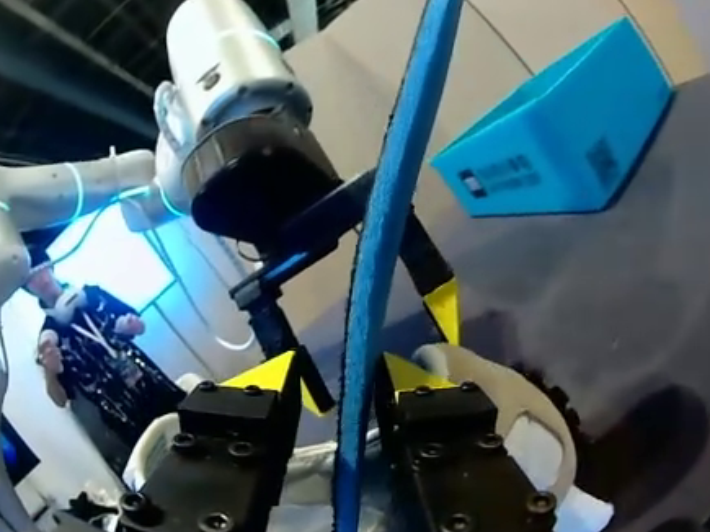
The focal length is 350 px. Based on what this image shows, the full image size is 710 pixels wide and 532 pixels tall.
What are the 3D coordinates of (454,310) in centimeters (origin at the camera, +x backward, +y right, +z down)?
(-17.2, 5.1, 2.4)

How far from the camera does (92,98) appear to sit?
3577mm

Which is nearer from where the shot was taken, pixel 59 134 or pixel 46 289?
pixel 46 289

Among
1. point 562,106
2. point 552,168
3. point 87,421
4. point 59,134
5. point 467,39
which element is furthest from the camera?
point 59,134

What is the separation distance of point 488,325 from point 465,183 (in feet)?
1.057

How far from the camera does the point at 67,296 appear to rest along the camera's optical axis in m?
1.075

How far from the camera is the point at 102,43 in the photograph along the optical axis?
117.82 inches

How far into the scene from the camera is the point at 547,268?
1.037 ft

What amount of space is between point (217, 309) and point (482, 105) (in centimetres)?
197.9

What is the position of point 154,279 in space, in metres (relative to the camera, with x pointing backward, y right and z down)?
(-1.593, -1.053, 0.097)

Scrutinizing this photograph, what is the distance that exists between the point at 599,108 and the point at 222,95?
1.268 ft

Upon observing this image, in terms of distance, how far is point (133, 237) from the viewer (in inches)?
61.30

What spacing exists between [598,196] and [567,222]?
2.16 inches

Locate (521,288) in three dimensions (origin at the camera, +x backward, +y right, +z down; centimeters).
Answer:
(-32.9, 17.3, 2.6)

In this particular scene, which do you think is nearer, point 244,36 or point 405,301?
point 244,36

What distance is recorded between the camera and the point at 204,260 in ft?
6.293

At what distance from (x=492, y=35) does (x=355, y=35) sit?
82.9 cm

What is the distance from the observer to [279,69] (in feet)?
0.697

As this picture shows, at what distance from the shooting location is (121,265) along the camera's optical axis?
155.4 cm

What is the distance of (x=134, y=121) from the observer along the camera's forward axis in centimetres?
450.0

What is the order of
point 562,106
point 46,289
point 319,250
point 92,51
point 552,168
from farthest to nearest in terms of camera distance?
point 92,51
point 46,289
point 552,168
point 562,106
point 319,250

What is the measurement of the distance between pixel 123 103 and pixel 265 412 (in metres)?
6.127

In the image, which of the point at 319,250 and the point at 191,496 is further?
the point at 319,250
